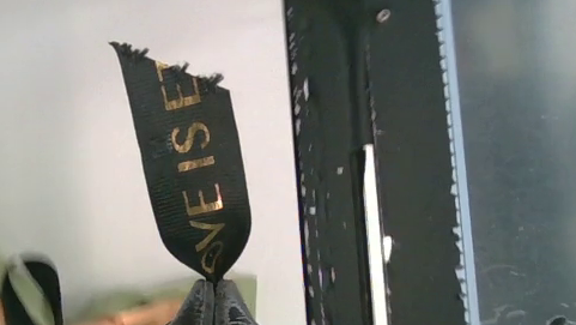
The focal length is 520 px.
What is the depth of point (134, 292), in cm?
42.6
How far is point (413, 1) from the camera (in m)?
0.415
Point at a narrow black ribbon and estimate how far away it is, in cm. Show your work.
Pixel: (185, 120)
Edge pixels: (142, 167), (239, 143)
Size in pixels = sqrt((239 - 142)**2 + (167 - 143)**2) = 100 px
Actual size ~ 2.4 cm
Distance from the camera = focal length * actual size / size in pixels = 520 * 2.4 / 100 = 12.5 cm
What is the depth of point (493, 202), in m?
0.402
